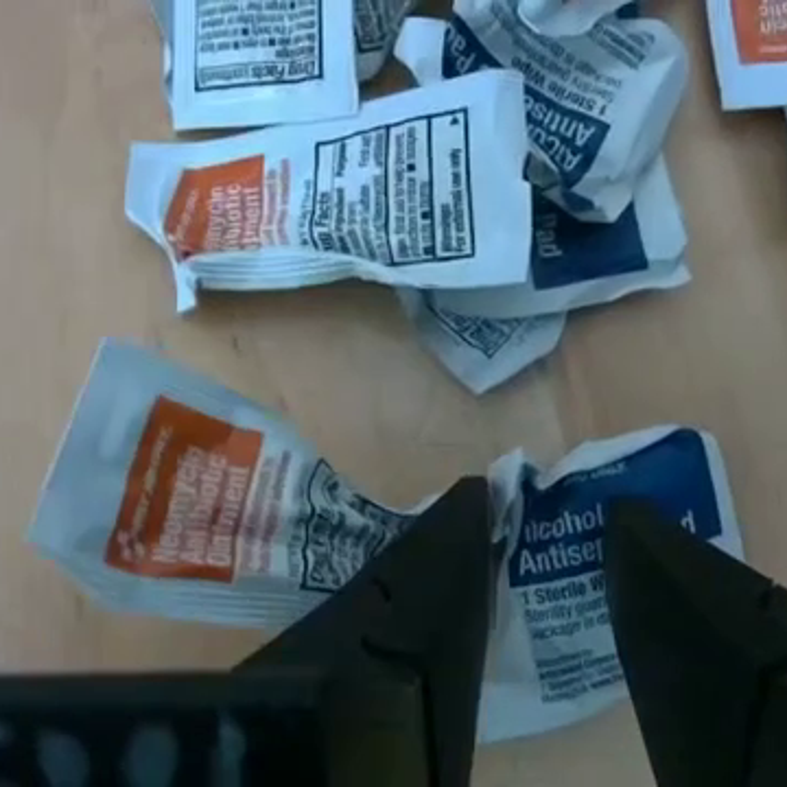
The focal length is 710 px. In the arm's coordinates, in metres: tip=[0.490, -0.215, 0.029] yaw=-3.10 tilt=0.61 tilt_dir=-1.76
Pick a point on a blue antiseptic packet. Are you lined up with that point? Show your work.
Blue antiseptic packet: pixel (567, 573)
Where the gripper would land if it went straight down: (545, 523)
Gap right in the image ≈ 0.002 m
Gap up in the image ≈ -0.008 m
Image right, in the arm's axes = (cos(yaw), sin(yaw)) = (cos(-3.10), sin(-3.10)) = (-0.999, -0.042)
Image up, in the arm's axes = (-sin(yaw), cos(yaw)) = (0.042, -0.999)
Move = gap right × image right + gap up × image up = 0.002 × (-0.999, -0.042) + (-0.008) × (0.042, -0.999) = (-0.002, 0.008) m
Goal = tip + move = (0.490, -0.215) + (-0.002, 0.008) = (0.488, -0.207) m
Length of the move = √((-0.002)² + 0.008²) = 0.008 m
Lined up (within 0.02 m)? 0.008 < 0.02, so yes
